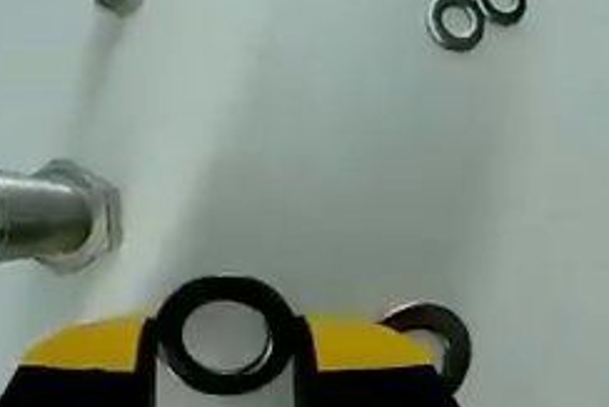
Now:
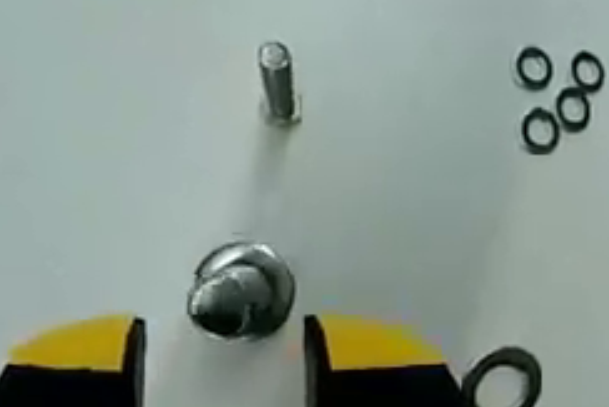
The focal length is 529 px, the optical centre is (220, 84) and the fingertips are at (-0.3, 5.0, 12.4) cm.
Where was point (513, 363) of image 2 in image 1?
[435, 327]
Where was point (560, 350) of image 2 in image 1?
[489, 302]
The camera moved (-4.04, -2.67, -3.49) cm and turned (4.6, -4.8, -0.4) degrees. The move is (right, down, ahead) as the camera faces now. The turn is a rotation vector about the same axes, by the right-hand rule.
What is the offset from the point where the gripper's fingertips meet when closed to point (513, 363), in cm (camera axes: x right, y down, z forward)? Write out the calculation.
Same point in image 1: (435, 327)
Lens distortion: too large to triangulate
Depth by eye ≈ 16.1 cm
Right of the camera ≈ 11.4 cm
Down from the camera ≈ 10.8 cm
Offset = (right, down, depth) - fingertips = (11.4, 10.8, 16.1) - (-0.3, 5.0, 12.4) = (11.7, 5.8, 3.7) cm
Between the fingers? no
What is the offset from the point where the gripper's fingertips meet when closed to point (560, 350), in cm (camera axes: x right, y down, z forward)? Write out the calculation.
Same point in image 1: (489, 302)
Lens distortion: too large to triangulate
Depth by eye ≈ 15.9 cm
Right of the camera ≈ 13.6 cm
Down from the camera ≈ 10.6 cm
Offset = (right, down, depth) - fingertips = (13.6, 10.6, 15.9) - (-0.3, 5.0, 12.4) = (13.9, 5.6, 3.5) cm
Between the fingers? no
